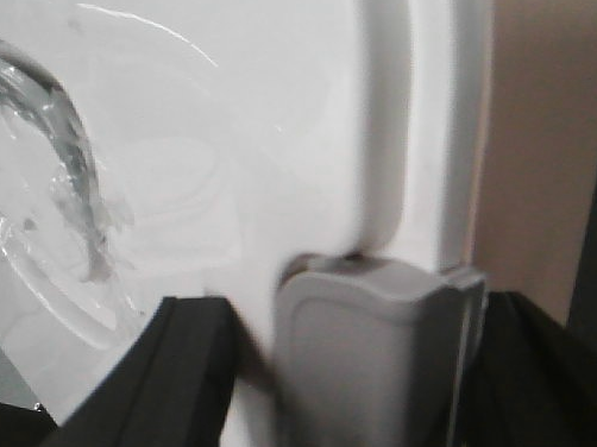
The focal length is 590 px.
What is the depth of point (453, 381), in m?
0.093
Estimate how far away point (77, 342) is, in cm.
18.0
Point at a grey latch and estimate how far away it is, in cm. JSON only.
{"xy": [377, 335], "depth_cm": 8.3}
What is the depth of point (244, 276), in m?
0.106
